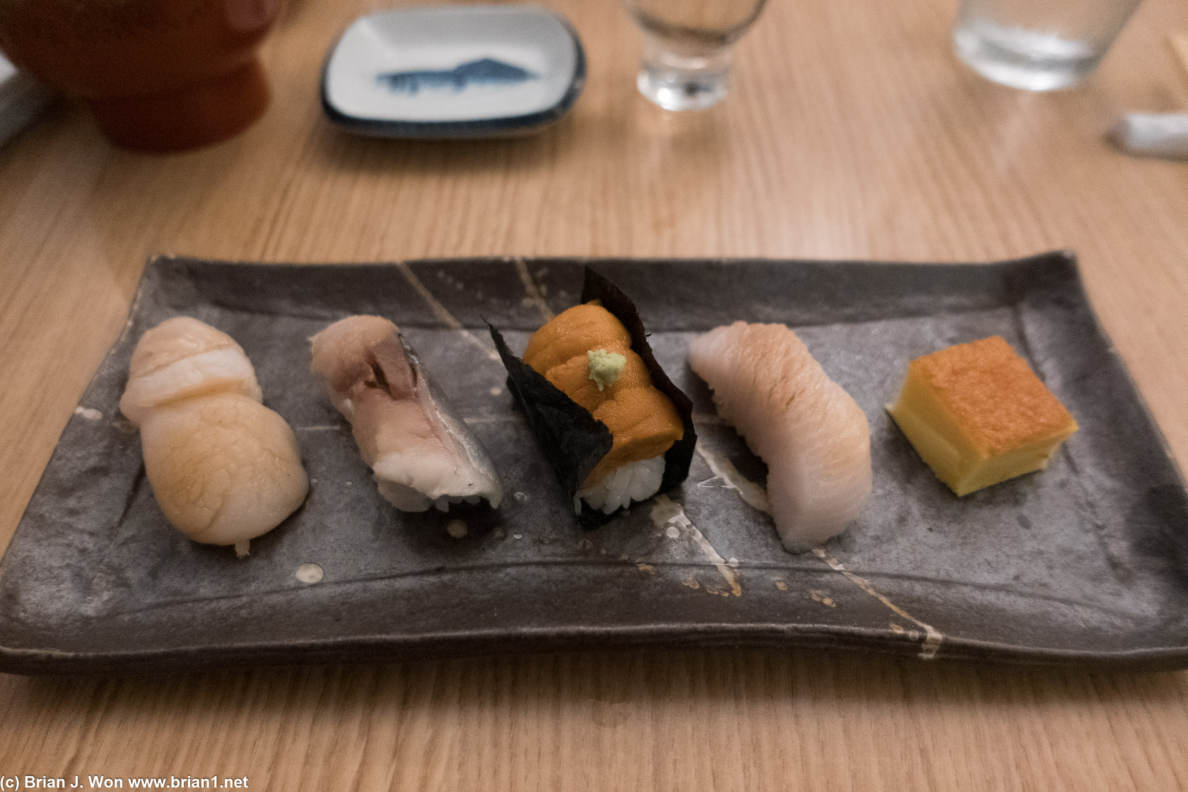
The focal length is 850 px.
Q: Could you check if the sea urchin roe @ (605, 383) is closer to the camera than 30 cm? (yes/no)
A: Yes
Q: Please determine how far apart the uni gunkan sushi @ (603, 404) and the scallop nigiri @ (210, 436) are.
A: 9.4 cm
Q: Calculate the distance from the tamago omelet block @ (980, 415) to the sea urchin roe @ (605, 383).
A: 9.7 cm
Q: Estimate the camera's range to the mackerel nigiri @ (791, 427).
A: 21.3 cm
Q: From the camera's viewpoint, is point (26, 424) closer in than the uni gunkan sushi @ (603, 404)? (yes/no)
A: No
Q: Give the depth of point (561, 537) relative to the camera.
A: 21.1 cm
Q: How distant is the mackerel nigiri @ (791, 427) from point (240, 487)?
A: 13.5 cm
